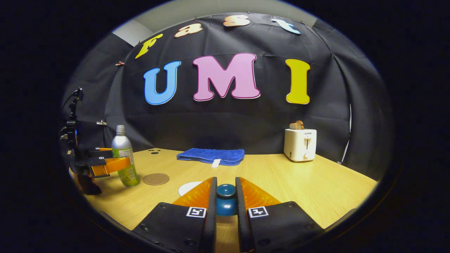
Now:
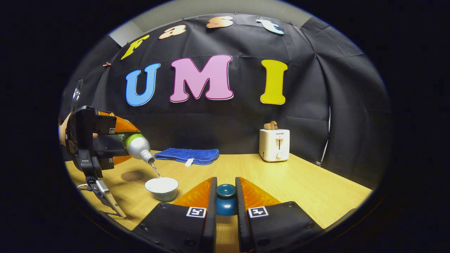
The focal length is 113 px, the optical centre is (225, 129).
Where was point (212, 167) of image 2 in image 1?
[240, 168]
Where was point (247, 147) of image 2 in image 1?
[272, 147]
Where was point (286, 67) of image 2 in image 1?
[308, 67]
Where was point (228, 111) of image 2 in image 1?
[255, 111]
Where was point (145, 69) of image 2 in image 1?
[165, 67]
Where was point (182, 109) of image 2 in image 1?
[207, 108]
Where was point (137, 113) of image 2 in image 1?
[158, 112]
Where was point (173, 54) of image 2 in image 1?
[193, 52]
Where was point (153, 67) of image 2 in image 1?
[173, 65]
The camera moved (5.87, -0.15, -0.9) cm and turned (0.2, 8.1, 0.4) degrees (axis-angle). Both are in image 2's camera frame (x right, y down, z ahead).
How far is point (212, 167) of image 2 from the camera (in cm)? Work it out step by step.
Match in image 1: (240, 168)
Lens distortion: too large to triangulate
Depth ≈ 44.9 cm
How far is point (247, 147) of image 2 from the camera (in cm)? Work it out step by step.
Match in image 1: (272, 147)
Lens distortion: small
Corrected for the turn = (272, 147) rotated by (-0.2, -8.1, -0.4) degrees = (254, 146)
Parallax in x = 254 − 247 = 7 px, too small to triangulate
Depth ≈ 65.2 cm
